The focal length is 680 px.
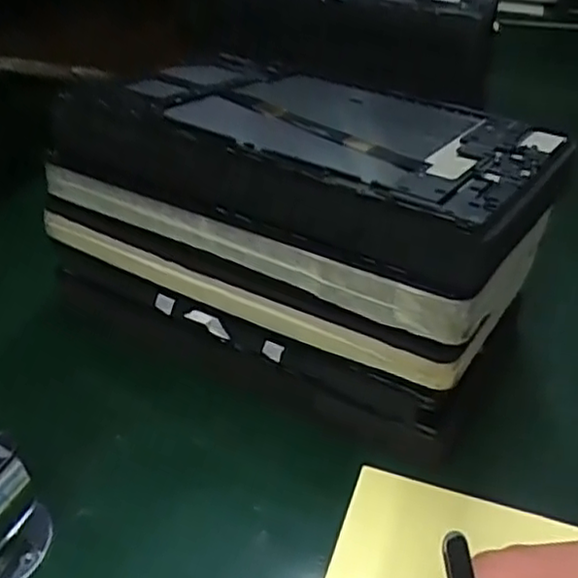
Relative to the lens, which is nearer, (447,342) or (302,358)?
(447,342)

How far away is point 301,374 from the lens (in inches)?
13.16

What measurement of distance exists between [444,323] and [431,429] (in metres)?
0.057

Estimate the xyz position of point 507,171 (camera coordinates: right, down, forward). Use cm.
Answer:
(10.1, -5.4, 31.2)

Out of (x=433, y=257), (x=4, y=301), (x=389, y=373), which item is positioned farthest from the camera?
(x=4, y=301)

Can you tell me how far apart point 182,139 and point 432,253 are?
0.135 meters

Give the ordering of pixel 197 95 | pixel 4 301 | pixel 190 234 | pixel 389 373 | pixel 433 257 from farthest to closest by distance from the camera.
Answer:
pixel 4 301, pixel 197 95, pixel 190 234, pixel 389 373, pixel 433 257

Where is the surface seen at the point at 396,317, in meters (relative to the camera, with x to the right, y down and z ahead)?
(0.046, 0.012, 0.291)

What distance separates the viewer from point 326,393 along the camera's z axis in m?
0.331

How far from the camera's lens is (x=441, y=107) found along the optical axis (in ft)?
1.305

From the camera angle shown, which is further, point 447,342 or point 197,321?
point 197,321

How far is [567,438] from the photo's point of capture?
399 mm

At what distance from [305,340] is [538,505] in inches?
7.61

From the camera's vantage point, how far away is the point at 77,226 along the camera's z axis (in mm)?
380

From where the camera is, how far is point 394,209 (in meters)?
0.277

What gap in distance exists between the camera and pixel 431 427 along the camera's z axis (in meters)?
0.310

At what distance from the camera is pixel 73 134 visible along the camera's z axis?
1.199 feet

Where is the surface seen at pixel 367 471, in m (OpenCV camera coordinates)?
(0.037, 0.086, 0.320)

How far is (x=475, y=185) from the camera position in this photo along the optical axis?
0.297 meters

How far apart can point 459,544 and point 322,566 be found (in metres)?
0.101

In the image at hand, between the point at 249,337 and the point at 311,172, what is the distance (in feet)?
0.303

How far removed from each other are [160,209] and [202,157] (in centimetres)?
3.7

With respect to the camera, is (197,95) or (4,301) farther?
(4,301)
